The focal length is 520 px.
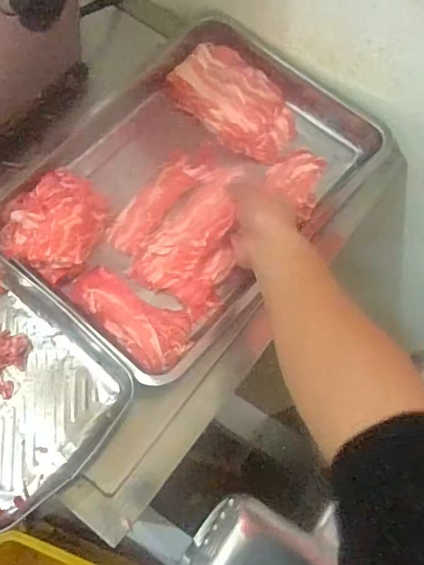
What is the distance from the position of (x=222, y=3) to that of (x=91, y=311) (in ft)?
1.616

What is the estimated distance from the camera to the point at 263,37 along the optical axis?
0.813m

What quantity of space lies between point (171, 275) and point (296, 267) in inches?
7.39

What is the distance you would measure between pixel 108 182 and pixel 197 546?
487mm

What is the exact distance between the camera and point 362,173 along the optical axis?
2.622ft

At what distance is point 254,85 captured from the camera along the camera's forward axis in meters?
0.791

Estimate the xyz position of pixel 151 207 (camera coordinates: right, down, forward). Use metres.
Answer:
(-0.089, -0.101, 0.729)

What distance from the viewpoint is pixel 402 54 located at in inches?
28.58

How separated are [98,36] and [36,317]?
515 millimetres

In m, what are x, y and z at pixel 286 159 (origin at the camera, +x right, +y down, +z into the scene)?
(0.095, -0.168, 0.773)

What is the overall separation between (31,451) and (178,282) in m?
0.276

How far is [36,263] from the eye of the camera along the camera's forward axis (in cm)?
65.4

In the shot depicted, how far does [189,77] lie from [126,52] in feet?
0.508

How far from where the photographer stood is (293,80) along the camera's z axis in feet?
2.631

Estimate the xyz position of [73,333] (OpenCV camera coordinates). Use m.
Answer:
(-0.178, 0.065, 0.640)

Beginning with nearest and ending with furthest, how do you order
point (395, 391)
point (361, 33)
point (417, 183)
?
point (395, 391) < point (361, 33) < point (417, 183)

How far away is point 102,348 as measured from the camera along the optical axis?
2.017 feet

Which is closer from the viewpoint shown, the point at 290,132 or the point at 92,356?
the point at 92,356

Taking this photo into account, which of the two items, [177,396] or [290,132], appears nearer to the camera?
[177,396]

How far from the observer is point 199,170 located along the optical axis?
29.59 inches

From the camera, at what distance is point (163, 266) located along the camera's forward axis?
67.7 centimetres

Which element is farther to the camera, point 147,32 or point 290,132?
point 147,32

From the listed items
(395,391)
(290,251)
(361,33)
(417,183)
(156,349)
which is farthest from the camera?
(417,183)
